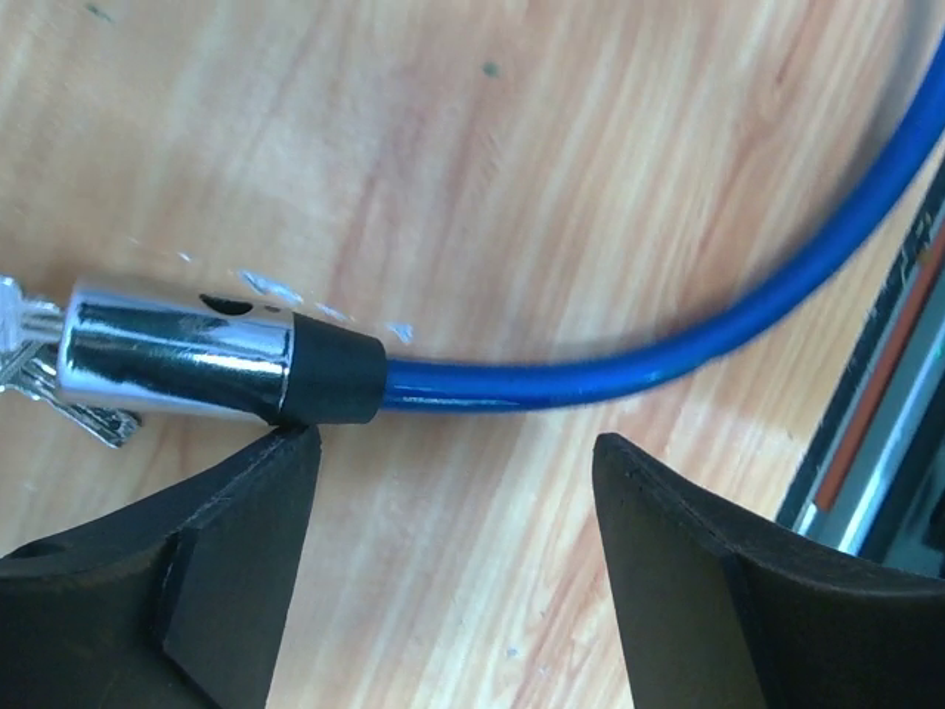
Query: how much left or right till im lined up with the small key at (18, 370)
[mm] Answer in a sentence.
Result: The left-right offset of the small key at (18, 370) with respect to the end effector is 86 mm to the left.
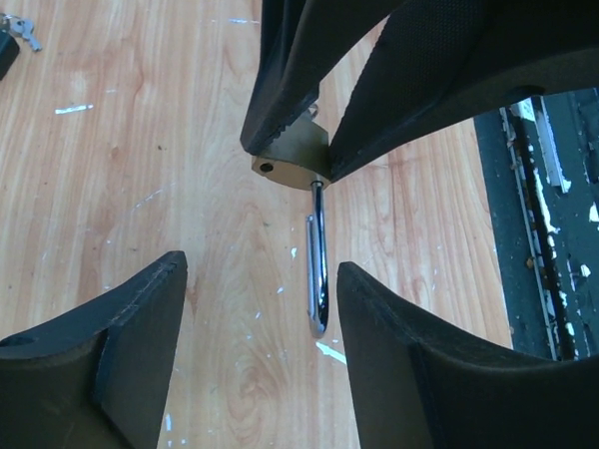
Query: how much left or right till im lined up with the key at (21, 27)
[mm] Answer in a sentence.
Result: The left-right offset of the key at (21, 27) with respect to the end effector is 188 mm to the left.
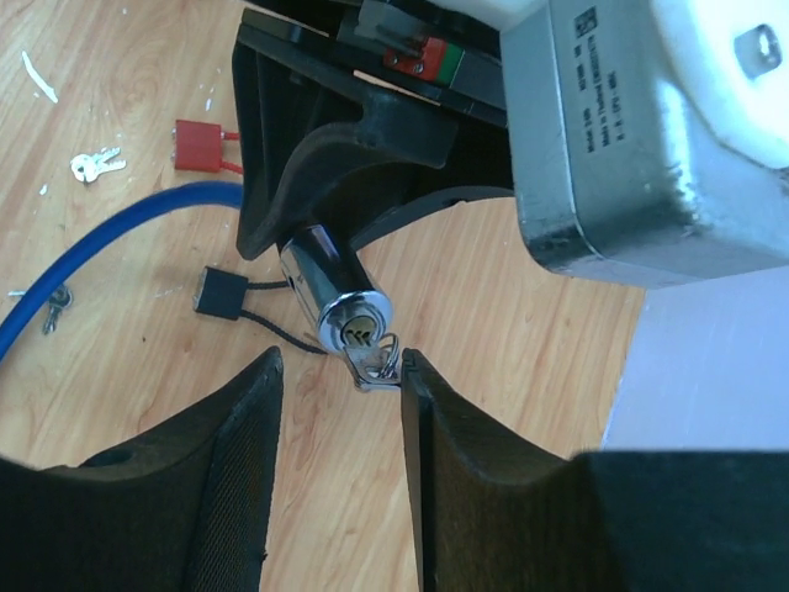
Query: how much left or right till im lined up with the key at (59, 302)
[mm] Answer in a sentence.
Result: The left-right offset of the key at (59, 302) with respect to the end effector is 197 mm to the left.
